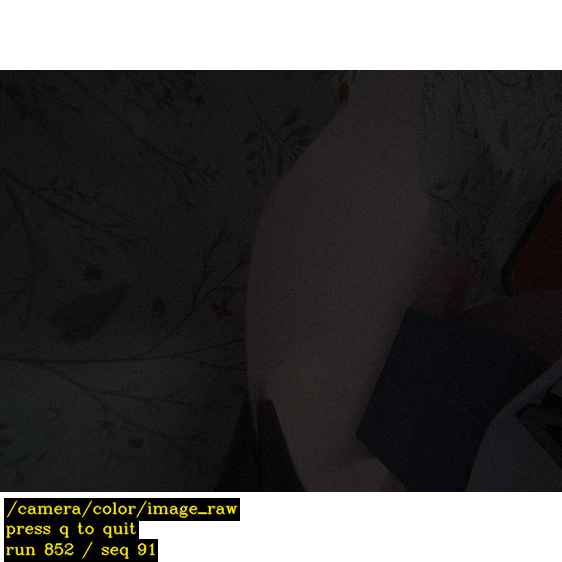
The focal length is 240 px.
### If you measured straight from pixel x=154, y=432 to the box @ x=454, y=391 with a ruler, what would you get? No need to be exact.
About 21 centimeters.

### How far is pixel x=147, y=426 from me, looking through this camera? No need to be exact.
Roughly 12 centimeters.

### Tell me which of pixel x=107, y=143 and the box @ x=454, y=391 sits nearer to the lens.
Pixel x=107, y=143 is nearer.

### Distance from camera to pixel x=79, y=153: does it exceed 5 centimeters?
Yes

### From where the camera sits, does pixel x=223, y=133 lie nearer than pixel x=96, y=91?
No

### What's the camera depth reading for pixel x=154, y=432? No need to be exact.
Maybe 12 centimeters.

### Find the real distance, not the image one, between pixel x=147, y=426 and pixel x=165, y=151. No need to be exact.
roughly 13 centimeters

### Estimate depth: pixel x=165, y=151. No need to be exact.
10 centimeters or so.

